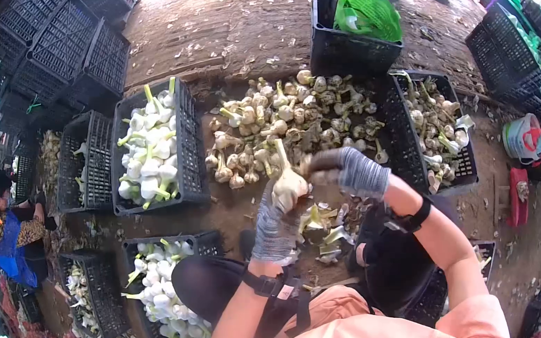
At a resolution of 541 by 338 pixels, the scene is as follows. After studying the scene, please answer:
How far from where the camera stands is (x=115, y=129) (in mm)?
671

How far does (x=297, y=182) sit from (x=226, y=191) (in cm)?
56.2

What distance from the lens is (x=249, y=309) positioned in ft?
0.96

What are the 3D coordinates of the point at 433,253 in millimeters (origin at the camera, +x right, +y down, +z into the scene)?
(282, 138, 268)

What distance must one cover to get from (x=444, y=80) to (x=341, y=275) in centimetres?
93.4

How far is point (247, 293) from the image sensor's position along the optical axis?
1.008 feet

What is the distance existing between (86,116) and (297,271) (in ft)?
3.89

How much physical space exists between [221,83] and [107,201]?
0.76 meters

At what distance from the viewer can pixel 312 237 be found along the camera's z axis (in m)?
0.75

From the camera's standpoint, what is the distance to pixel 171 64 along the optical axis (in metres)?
0.84

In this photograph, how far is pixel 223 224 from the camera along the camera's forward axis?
799 millimetres

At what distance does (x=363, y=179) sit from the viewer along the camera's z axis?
279mm

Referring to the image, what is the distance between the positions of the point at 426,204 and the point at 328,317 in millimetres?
329

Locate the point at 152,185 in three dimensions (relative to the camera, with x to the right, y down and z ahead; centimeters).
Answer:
(-36.0, 4.3, 57.9)

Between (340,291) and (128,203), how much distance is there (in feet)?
2.39

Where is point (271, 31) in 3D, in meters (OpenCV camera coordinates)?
(0.000, -0.634, 0.837)

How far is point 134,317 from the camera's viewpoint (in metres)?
0.75

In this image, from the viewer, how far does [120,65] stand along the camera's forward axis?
864mm
